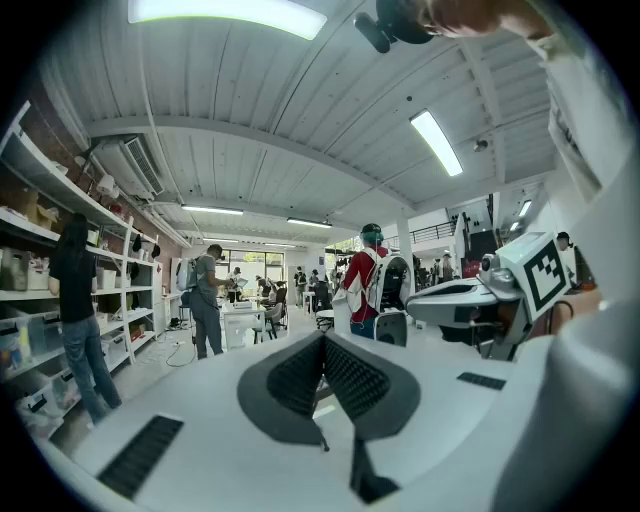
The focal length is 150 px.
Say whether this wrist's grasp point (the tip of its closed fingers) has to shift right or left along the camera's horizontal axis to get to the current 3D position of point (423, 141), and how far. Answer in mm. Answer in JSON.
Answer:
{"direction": "right", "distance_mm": 1362}

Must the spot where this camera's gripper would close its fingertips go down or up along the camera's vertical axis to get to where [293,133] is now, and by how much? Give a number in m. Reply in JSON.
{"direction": "up", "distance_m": 1.531}

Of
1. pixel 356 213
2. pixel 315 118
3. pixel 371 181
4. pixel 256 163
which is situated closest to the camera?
pixel 315 118

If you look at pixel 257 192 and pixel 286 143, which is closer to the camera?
pixel 286 143

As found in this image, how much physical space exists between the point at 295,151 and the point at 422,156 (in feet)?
6.00

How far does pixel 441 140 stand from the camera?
3.301 feet

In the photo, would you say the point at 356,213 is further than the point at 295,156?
Yes

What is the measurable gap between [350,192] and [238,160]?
6.744 ft

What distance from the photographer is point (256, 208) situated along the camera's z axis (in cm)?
312.8

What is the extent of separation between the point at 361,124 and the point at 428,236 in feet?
26.08

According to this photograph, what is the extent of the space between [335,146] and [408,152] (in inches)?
41.53

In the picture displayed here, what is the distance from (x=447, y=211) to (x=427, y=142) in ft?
28.00

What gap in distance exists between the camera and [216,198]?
106.79 inches

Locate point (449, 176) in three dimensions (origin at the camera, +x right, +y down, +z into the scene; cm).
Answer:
(236.7, -146.7, 204.4)

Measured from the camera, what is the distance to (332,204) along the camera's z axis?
333.0 centimetres

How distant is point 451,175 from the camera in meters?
1.48

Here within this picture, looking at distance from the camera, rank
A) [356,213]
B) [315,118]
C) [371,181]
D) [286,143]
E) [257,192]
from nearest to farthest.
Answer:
[315,118] < [286,143] < [371,181] < [257,192] < [356,213]

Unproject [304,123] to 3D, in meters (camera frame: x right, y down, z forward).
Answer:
(-0.168, -1.503, 1.365)

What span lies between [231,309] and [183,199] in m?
2.50

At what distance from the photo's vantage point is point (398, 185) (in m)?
2.54

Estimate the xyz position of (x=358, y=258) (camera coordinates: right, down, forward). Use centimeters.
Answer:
(33.2, 1.5, 125.9)

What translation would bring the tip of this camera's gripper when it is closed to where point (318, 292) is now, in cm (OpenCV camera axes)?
(-3.2, 83.8, 357.9)

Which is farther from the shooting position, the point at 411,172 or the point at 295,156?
the point at 411,172

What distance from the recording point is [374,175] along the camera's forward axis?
90.52 inches

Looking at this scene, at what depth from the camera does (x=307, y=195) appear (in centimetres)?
293.3

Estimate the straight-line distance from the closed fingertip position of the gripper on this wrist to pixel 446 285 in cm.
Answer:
18.4

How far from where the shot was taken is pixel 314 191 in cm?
279.4
